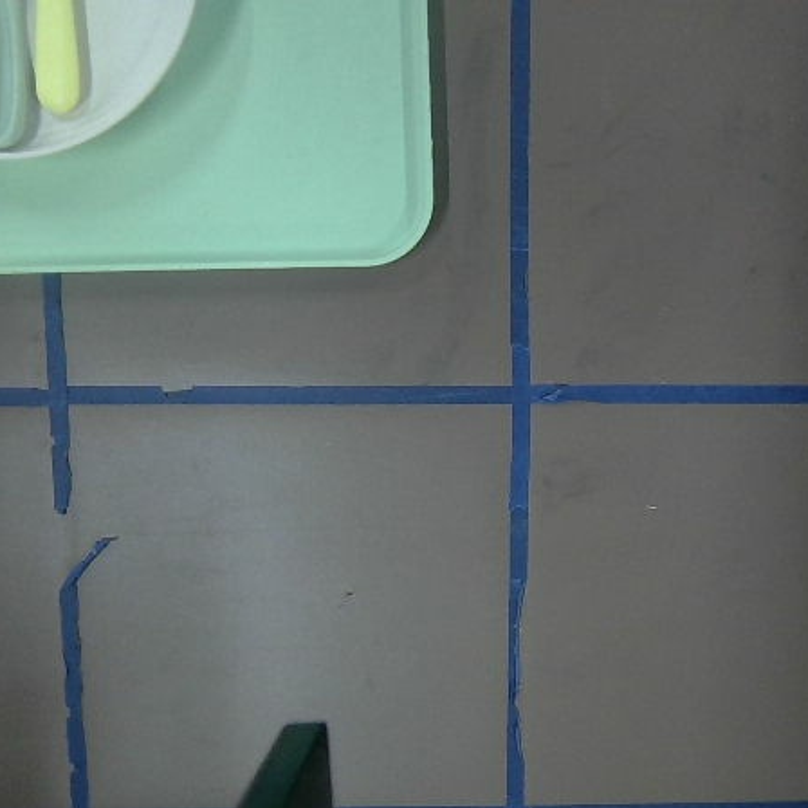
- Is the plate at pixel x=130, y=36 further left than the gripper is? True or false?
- true
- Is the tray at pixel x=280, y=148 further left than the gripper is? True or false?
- true
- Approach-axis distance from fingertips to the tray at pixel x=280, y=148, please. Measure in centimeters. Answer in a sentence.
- For the fingertips to be even with the tray at pixel x=280, y=148, the arm must advance 28.5 centimeters.
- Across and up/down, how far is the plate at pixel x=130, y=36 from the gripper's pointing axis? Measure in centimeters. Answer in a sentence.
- The sideways and vertical offset from the gripper's axis to the plate at pixel x=130, y=36 is 20.8 centimeters left and 22.9 centimeters up.
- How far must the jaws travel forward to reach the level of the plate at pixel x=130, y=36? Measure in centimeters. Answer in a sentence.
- Ignoring sideways offset, the plate at pixel x=130, y=36 is ahead of the fingertips along the gripper's axis by 27.9 centimeters.
